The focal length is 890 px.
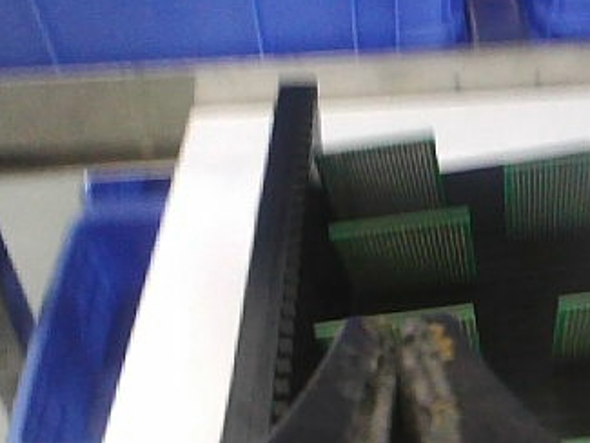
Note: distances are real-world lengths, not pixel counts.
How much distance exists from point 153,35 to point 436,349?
1.731 feet

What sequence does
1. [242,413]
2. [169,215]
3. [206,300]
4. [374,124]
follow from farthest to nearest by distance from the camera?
[374,124] → [169,215] → [206,300] → [242,413]

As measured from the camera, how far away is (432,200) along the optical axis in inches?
18.00

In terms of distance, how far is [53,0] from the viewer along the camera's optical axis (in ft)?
1.936

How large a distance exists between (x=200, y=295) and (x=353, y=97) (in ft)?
0.672

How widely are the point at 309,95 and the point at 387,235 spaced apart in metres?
0.116

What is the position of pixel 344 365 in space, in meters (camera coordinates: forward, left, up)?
(0.110, -0.006, -0.018)

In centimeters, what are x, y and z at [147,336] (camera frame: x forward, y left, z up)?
(47.4, 7.5, -5.9)

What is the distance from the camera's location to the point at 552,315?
1.334 feet

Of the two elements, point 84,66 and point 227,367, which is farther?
point 84,66

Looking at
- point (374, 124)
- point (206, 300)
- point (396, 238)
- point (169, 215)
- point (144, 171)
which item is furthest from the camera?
point (144, 171)

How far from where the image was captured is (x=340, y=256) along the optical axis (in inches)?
15.88

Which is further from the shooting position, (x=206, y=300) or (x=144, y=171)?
(x=144, y=171)

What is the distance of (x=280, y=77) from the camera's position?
618mm

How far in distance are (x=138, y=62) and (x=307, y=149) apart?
0.239 metres

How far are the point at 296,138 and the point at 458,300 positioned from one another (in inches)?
4.37

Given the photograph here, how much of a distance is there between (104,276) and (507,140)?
25.98 inches

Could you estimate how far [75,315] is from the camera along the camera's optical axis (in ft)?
3.418

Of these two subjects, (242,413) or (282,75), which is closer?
(242,413)

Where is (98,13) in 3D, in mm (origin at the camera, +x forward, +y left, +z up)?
(596, 127, 136)

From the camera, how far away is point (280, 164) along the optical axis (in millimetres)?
420

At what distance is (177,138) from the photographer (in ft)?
2.166

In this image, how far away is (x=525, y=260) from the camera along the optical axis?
0.437 m
